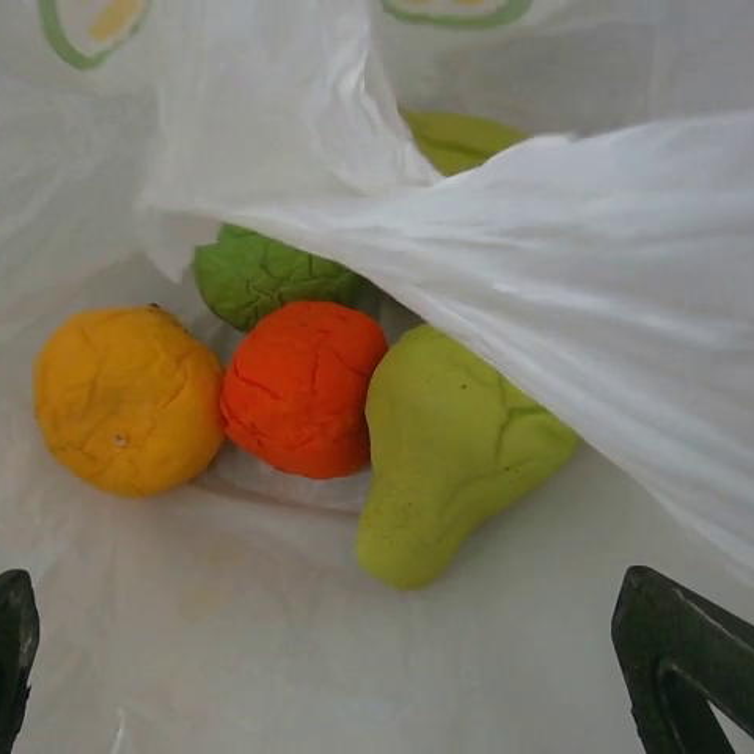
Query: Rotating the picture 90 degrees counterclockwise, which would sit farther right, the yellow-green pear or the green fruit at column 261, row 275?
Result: the yellow-green pear
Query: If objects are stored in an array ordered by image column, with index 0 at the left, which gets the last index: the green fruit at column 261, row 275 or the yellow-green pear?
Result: the yellow-green pear
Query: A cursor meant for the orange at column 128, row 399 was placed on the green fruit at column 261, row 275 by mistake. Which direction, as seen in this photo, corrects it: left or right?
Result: left
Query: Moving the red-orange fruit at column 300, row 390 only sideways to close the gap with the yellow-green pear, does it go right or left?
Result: right
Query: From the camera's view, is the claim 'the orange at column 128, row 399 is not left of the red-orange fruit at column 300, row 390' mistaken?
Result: yes
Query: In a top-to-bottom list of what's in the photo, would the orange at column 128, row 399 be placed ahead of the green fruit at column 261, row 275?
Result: no
